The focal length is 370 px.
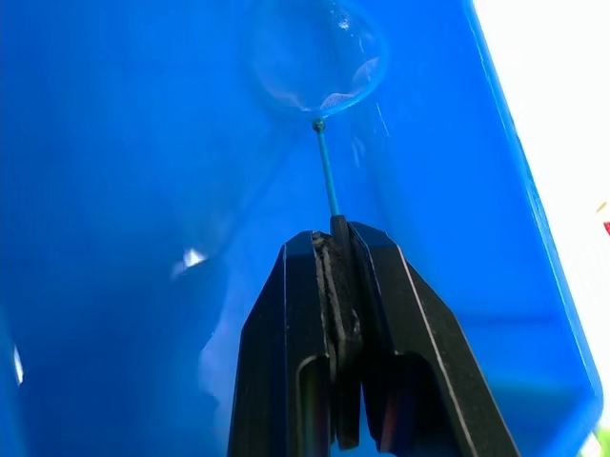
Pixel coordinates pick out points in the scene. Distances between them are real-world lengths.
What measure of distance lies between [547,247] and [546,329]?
3.1 centimetres

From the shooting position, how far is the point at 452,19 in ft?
0.470

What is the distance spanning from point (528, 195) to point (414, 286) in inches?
3.66

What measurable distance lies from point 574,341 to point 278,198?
0.402 feet

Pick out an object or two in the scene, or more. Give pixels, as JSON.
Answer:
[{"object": "net", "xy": [315, 53]}]

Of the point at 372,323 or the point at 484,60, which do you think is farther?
the point at 484,60

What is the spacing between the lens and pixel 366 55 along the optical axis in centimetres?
16.9

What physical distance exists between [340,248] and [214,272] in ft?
0.248

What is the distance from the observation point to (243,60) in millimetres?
161

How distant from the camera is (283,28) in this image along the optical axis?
0.169 metres

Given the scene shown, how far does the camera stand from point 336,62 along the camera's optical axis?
0.173 metres

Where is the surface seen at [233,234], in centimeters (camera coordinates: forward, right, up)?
(15.0, -2.9, -0.4)

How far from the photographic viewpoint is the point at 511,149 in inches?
5.31

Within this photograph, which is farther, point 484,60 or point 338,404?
point 484,60

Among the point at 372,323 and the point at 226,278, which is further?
the point at 226,278

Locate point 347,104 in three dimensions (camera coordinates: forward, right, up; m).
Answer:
(0.164, 0.019, 0.053)

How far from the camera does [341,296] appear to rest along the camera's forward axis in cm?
6.8

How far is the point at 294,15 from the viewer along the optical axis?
0.171 m
